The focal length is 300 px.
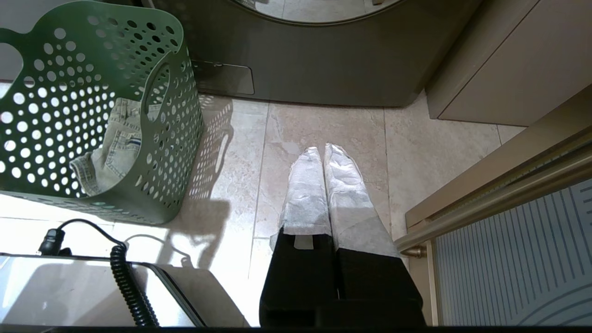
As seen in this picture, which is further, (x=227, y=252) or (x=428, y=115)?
(x=428, y=115)

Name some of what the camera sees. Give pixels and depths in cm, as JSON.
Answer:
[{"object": "beige cabinet", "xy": [508, 60], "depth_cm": 61.5}]

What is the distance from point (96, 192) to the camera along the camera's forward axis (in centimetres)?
65.1

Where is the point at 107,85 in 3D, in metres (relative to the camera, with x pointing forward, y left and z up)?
(0.701, 0.445, 0.189)

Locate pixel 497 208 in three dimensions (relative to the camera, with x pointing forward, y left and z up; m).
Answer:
(0.322, -0.221, -0.048)

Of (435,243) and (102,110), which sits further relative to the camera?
(102,110)

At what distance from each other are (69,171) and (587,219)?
83.9cm

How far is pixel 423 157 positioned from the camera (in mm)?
796

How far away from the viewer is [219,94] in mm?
836

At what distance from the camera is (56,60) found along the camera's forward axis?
56.9cm

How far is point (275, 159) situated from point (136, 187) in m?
0.374

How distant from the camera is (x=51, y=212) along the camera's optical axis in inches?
27.41

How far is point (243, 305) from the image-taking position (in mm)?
635

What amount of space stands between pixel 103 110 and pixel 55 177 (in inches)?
7.62

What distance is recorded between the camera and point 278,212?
28.65 inches

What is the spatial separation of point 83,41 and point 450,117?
0.901 m

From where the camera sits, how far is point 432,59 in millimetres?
661

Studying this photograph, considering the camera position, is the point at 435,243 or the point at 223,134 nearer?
the point at 435,243
